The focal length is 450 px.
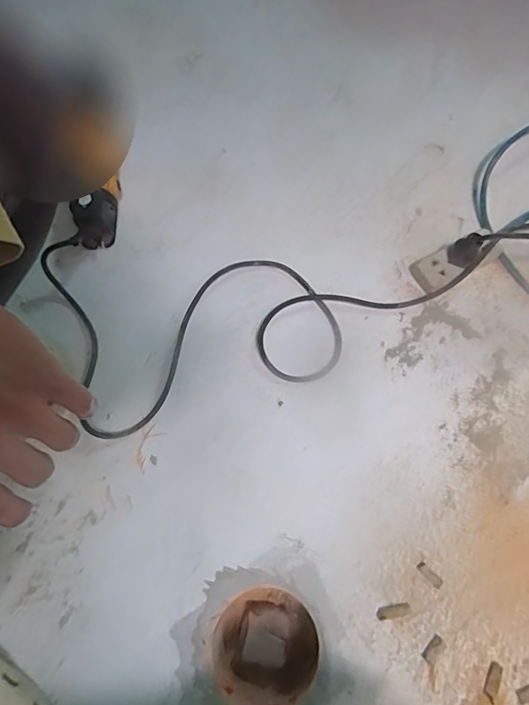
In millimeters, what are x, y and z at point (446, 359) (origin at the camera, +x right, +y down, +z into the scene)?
(218, 8, 537)

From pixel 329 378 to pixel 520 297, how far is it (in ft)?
0.888

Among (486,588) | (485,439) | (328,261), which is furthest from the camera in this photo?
(328,261)

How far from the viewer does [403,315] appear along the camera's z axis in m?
0.560

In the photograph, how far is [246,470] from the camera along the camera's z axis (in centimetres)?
51.1

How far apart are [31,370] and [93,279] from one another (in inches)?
15.34

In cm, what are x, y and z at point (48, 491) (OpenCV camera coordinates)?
(-23.7, 15.2, 51.3)

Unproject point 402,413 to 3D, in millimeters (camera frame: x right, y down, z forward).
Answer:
(159, 69, 519)

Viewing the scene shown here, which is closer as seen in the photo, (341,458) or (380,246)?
(341,458)

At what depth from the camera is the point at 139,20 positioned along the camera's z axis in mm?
813

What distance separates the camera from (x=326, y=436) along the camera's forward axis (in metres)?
0.511

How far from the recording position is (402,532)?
0.470 m

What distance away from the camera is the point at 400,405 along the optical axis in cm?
52.2

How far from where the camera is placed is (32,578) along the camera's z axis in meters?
0.479

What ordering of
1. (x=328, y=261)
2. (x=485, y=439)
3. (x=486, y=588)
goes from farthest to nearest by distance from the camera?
(x=328, y=261), (x=485, y=439), (x=486, y=588)

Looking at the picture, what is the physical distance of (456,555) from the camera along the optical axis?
46.0cm

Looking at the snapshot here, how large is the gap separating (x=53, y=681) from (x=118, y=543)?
4.95 inches

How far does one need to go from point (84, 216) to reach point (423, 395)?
0.480 m

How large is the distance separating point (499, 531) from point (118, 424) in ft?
1.397

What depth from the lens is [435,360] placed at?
538mm

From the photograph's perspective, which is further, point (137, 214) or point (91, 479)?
point (137, 214)

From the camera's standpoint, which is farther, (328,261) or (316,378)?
(328,261)

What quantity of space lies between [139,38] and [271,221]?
0.475 meters
